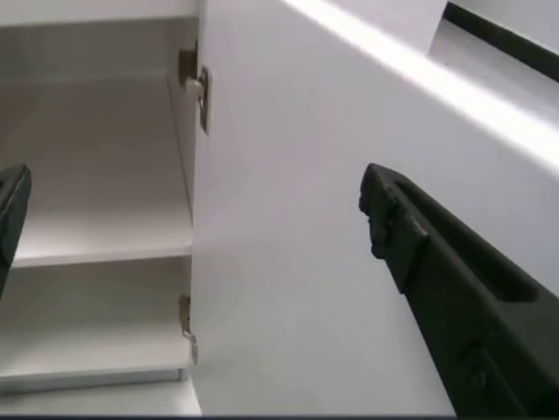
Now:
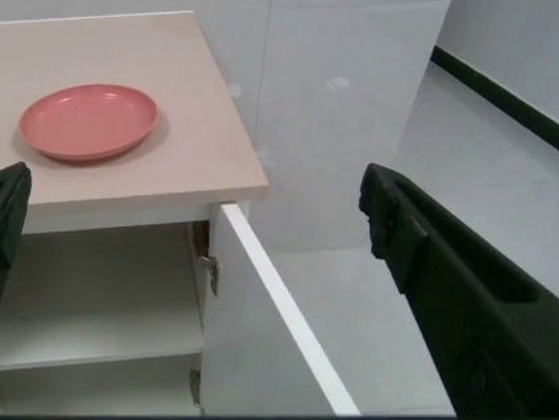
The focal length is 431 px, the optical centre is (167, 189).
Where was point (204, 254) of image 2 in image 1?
[192, 76]
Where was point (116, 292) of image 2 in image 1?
[86, 189]
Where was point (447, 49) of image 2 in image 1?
[465, 6]
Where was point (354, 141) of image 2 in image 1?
hidden
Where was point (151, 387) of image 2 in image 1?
[133, 325]
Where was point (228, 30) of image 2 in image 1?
out of view
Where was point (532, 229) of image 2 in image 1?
out of view
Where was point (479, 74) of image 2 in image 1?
[501, 29]
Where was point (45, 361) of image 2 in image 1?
out of view
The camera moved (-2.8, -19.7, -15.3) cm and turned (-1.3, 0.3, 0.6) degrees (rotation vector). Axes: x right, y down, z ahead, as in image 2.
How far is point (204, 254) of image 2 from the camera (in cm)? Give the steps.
Match in image 1: (192, 76)
Lens distortion: small
With the camera's turn undone = (192, 76) rotated by (1.3, -0.3, -0.6) degrees = (189, 65)
Parallax in y = 65 - 254 = -189 px
Pixels from centre = 65 - 189 = -124 px
Depth = (focal length * move down - pixels from centre * move ahead) / parallax = (431 * (-19.7) - (-124) * (-15.3)) / (-189) = (-8490.7 - 1897.2) / (-189) = -10387.9 / (-189) = 55.0 cm
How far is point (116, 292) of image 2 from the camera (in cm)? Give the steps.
Match in image 1: (86, 189)
Lens distortion: small
With the camera's turn undone = (86, 189) rotated by (1.3, -0.3, -0.6) degrees = (84, 180)
Parallax in y = 180 - 292 = -112 px
Pixels from centre = 180 - 189 = -9 px
Depth = (focal length * move down - pixels from centre * move ahead) / parallax = (431 * (-19.7) - (-9) * (-15.3)) / (-112) = (-8490.7 - 137.7) / (-112) = -8628.4 / (-112) = 77.0 cm
